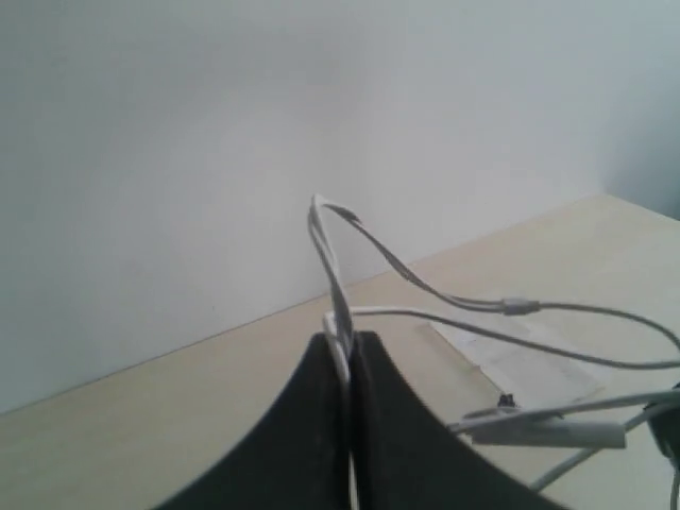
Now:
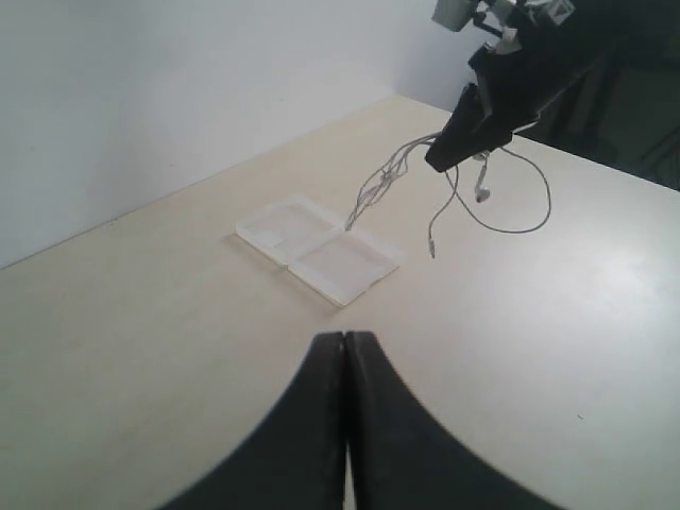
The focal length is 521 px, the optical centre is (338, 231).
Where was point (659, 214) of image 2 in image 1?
out of view
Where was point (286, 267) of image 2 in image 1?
[478, 367]
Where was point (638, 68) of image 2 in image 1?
out of view
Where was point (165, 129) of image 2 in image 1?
[377, 220]
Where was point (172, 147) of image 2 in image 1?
[380, 236]
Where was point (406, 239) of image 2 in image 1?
[612, 358]
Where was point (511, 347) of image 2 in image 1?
out of view
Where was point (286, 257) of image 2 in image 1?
[478, 357]
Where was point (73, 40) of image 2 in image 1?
[319, 149]
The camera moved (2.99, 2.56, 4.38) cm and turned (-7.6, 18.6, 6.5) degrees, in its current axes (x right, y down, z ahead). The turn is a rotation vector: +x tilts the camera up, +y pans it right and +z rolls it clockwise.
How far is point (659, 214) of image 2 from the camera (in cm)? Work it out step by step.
Same point in image 1: out of view, so can't triangulate
Depth by eye ~ 76.5 cm
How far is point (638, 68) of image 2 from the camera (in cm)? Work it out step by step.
Same point in image 1: out of view, so can't triangulate
Depth by eye ~ 333.3 cm
